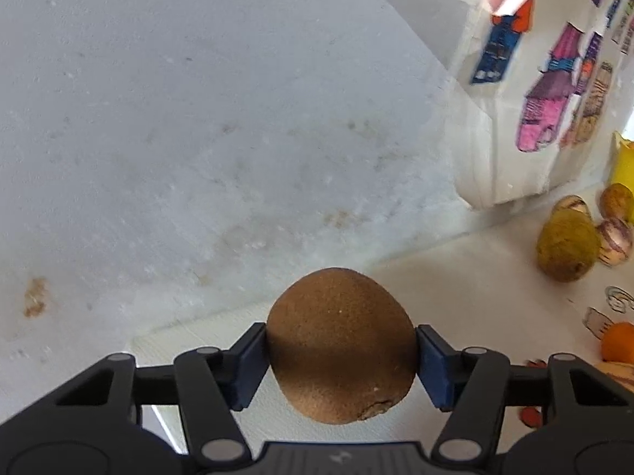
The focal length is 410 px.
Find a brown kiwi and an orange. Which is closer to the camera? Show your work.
Brown kiwi: at (342, 340), depth ≈ 12.5 cm
Orange: at (623, 342), depth ≈ 21.0 cm
Depths: 12.5 < 21.0
Closer: brown kiwi
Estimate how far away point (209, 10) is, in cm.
10.8
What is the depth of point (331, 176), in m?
0.187
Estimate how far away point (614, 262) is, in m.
0.331
